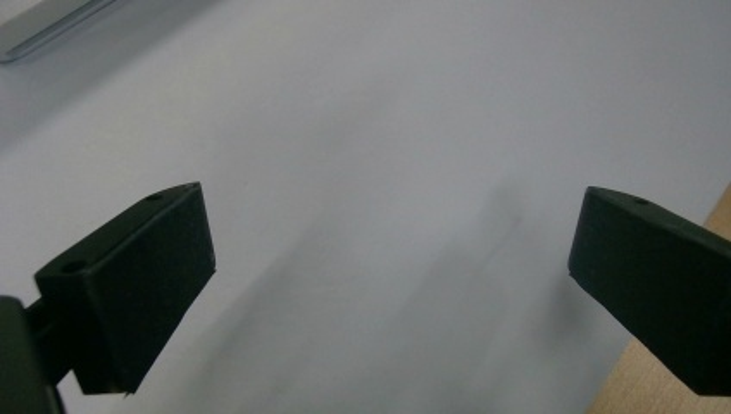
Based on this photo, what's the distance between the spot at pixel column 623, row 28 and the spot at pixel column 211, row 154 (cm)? 17.7 cm
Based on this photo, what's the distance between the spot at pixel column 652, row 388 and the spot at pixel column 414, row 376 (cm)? 6.5 cm
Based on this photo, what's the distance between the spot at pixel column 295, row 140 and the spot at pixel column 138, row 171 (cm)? 5.9 cm
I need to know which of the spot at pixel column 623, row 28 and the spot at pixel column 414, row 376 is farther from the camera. the spot at pixel column 623, row 28
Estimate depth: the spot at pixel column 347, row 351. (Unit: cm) 10.9 cm
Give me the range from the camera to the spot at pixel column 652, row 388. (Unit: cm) 10.2 cm
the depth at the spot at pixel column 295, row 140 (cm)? 14.1 cm
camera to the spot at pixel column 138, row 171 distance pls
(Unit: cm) 13.8 cm
